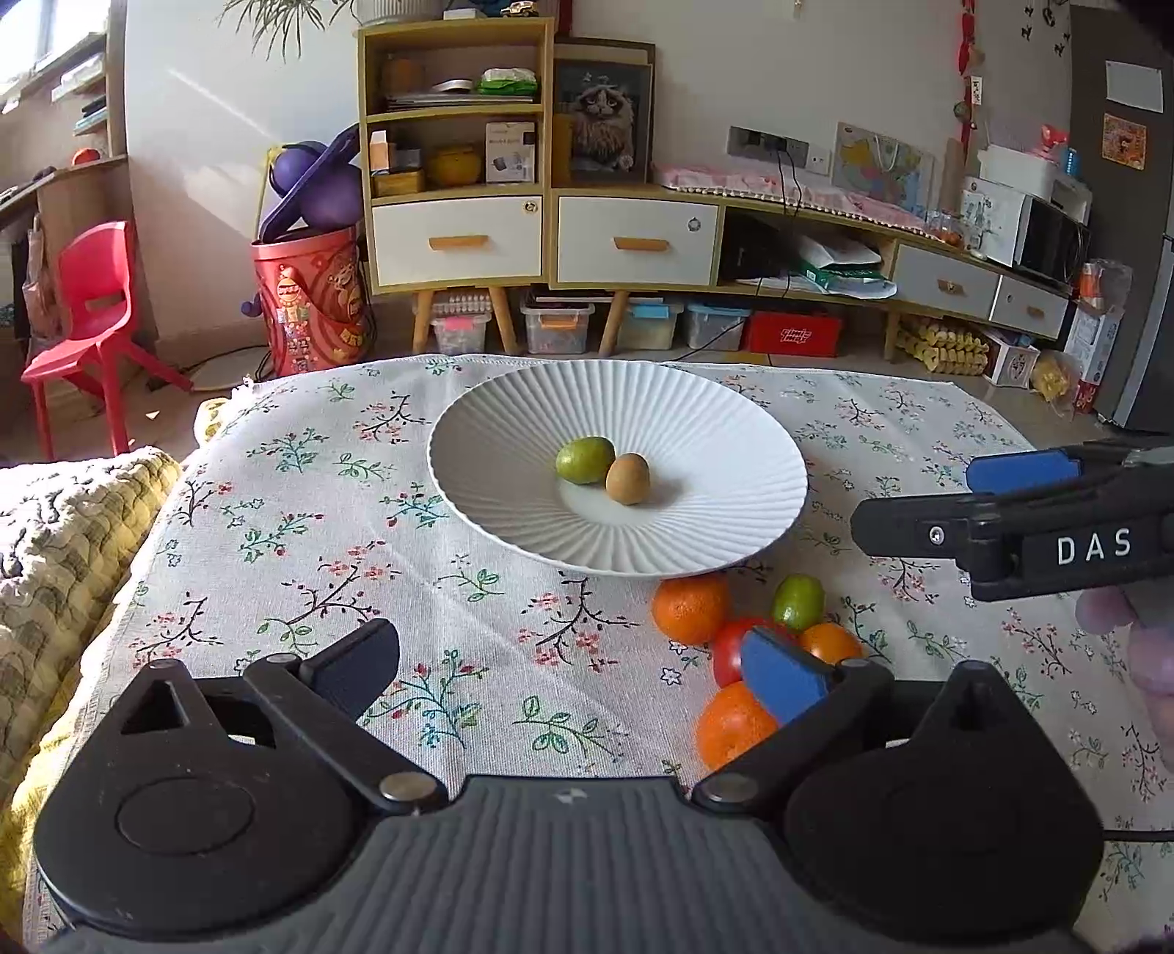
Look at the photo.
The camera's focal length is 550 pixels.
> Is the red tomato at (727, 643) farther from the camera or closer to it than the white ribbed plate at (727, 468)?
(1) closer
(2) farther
1
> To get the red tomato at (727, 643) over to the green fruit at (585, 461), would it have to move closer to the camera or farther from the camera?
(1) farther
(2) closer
1
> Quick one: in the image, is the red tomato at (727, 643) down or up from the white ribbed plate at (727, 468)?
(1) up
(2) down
2
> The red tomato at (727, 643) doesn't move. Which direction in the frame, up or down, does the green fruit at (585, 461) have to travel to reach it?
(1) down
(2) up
1
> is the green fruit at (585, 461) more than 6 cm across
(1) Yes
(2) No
2
